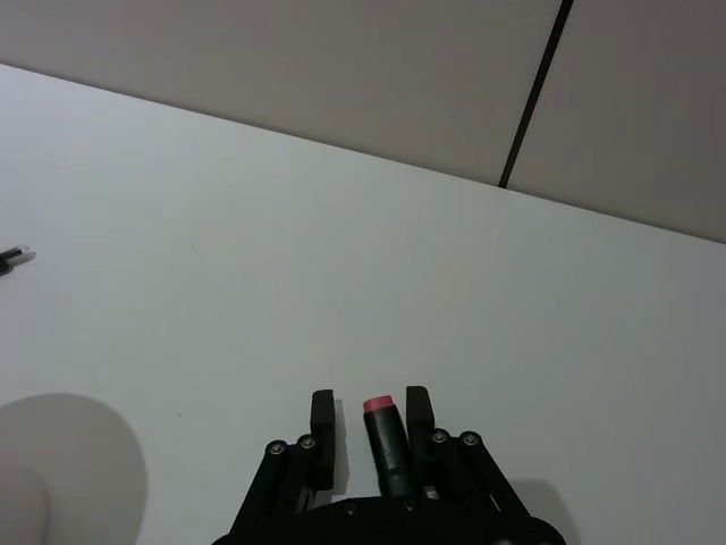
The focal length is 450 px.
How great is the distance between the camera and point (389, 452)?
0.15 meters

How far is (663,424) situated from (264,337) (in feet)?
0.63

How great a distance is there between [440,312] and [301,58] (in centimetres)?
16.1

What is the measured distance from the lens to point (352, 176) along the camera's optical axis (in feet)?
0.90

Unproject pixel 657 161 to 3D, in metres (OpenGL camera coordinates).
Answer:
(0.152, 0.057, -0.225)

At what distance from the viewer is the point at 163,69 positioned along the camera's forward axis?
0.960 feet

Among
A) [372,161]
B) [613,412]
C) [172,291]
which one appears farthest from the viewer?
[372,161]

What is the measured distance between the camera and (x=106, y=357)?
216 millimetres

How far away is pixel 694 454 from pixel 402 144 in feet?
0.71

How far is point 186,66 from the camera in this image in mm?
283

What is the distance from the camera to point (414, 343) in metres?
0.23

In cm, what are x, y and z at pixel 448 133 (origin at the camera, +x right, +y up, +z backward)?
(5.2, 8.0, -25.7)

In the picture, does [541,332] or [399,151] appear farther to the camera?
[399,151]

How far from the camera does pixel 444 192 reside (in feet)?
0.88

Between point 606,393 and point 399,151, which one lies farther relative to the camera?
point 399,151

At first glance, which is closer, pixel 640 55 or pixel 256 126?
pixel 640 55

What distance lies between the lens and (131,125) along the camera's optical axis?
0.977 ft

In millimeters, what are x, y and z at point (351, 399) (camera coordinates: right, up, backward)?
(-4, -59, -208)

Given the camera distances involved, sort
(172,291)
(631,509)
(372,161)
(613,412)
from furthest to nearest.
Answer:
(372,161), (172,291), (613,412), (631,509)

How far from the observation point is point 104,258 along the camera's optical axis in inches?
9.93

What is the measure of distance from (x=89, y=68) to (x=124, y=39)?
0.05 m

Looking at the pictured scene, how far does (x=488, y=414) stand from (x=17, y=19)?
38.3cm

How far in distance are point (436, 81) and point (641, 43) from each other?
0.299 feet
